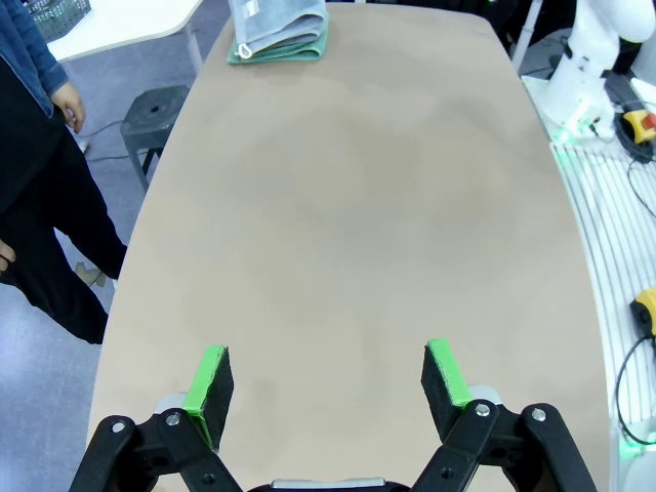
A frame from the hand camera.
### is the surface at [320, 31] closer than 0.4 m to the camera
No.

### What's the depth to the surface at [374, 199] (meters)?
0.456 m.

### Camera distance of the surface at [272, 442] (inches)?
12.9 in.

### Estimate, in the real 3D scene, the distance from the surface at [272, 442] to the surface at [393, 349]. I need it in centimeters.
15.4 cm.

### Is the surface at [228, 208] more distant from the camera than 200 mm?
Yes.

